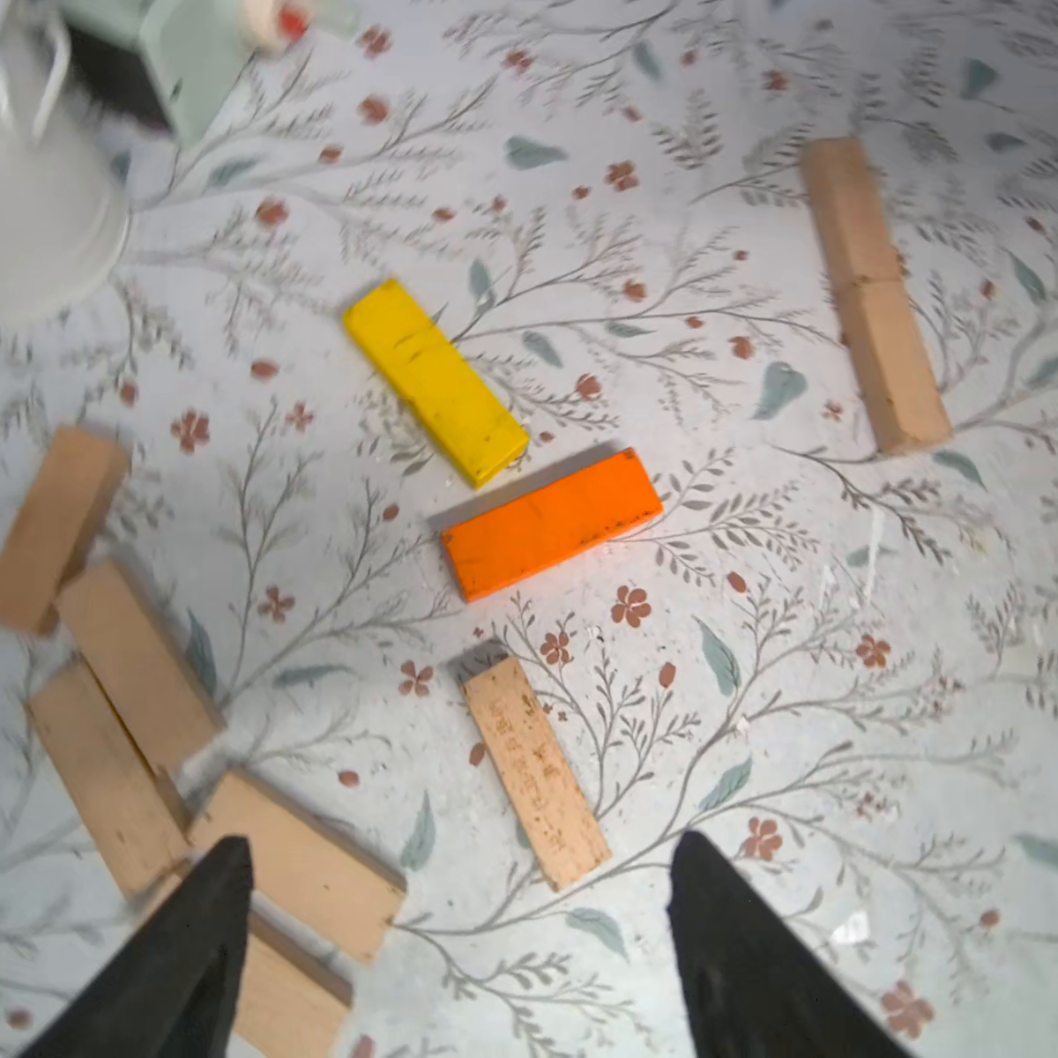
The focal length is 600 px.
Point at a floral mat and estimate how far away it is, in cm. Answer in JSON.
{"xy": [892, 641], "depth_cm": 24.9}
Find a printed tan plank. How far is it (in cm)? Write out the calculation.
Position in the image: (537, 769)
Opposite edges: (498, 778), (561, 748)
Apparent span = sqrt((561 - 498)^2 + (778 - 748)^2) = 70 px
Actual span: about 2.5 cm
Distance from the camera = focal length * actual span / apparent span = 600 * 2.5 / 70 = 21.4 cm
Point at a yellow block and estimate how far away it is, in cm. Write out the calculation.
Position in the image: (435, 379)
Opposite edges: (363, 298), (506, 468)
Apparent span = sqrt((506 - 363)^2 + (468 - 298)^2) = 222 px
Actual span: about 9.2 cm
Distance from the camera = focal length * actual span / apparent span = 600 * 9.2 / 222 = 24.9 cm
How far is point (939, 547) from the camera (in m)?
0.259
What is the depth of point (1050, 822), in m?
0.237
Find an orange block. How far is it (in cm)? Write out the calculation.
Position in the image: (551, 525)
Opposite edges: (454, 568), (650, 481)
Apparent span = sqrt((650 - 454)^2 + (568 - 481)^2) = 214 px
Actual span: about 8.7 cm
Distance from the camera = focal length * actual span / apparent span = 600 * 8.7 / 214 = 24.4 cm
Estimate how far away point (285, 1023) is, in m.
0.195
